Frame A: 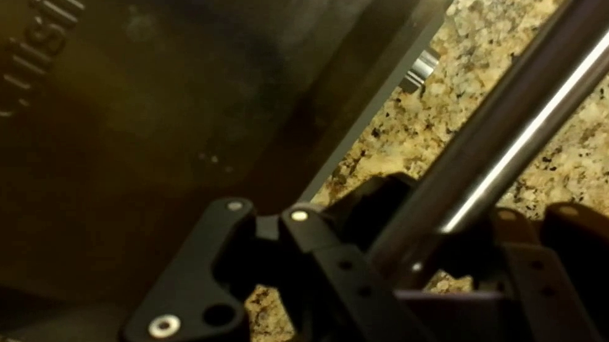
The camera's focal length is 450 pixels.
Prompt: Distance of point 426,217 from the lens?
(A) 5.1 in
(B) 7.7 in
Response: A

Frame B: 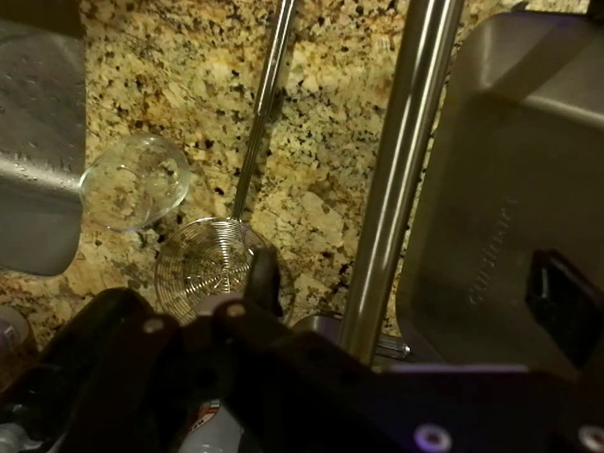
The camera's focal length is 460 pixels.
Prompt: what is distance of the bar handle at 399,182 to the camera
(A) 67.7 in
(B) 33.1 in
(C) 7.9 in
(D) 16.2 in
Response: C

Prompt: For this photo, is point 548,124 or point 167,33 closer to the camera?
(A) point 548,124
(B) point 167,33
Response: A

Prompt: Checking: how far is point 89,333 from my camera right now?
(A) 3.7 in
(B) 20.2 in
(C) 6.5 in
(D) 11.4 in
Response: B

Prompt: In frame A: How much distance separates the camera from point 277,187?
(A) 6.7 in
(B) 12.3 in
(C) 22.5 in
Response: A

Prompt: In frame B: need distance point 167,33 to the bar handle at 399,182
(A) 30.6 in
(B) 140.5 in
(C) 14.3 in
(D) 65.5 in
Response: C

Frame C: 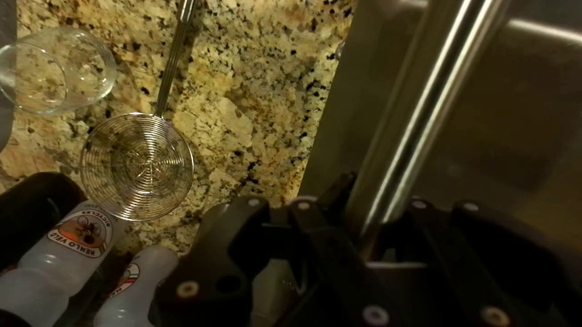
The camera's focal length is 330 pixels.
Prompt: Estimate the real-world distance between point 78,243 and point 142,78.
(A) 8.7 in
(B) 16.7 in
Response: A

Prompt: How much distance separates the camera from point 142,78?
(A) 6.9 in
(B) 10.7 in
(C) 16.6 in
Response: C

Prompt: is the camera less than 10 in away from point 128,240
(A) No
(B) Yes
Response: A

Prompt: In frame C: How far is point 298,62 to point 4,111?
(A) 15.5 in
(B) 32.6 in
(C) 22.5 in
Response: A

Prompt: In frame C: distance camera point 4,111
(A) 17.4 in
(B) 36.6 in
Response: A

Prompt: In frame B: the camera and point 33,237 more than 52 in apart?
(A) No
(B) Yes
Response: A

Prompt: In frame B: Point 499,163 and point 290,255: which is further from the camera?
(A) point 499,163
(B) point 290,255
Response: B

